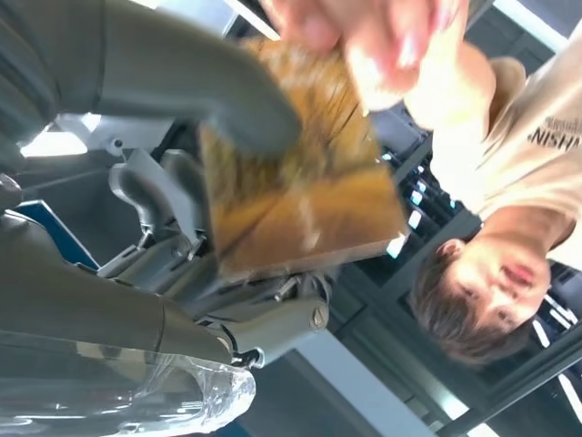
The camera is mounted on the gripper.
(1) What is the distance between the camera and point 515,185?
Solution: Around 658 millimetres.
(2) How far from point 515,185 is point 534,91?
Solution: Around 152 millimetres.
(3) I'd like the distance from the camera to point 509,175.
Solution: Around 659 millimetres.
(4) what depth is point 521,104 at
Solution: Around 641 millimetres.
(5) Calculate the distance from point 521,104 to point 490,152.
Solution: Around 87 millimetres.
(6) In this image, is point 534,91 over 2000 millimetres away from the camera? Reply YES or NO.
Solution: NO.
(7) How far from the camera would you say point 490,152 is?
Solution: Around 668 millimetres.
